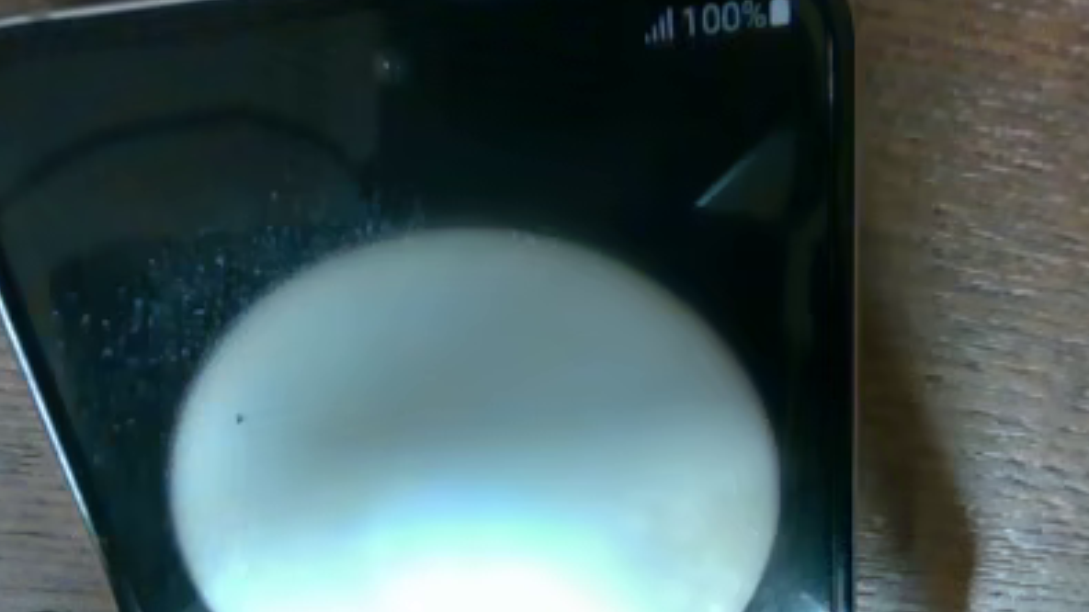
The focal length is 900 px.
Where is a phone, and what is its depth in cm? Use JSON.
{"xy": [409, 216], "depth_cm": 7.4}
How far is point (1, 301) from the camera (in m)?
0.075
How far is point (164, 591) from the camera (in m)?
0.085
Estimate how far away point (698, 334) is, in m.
0.078
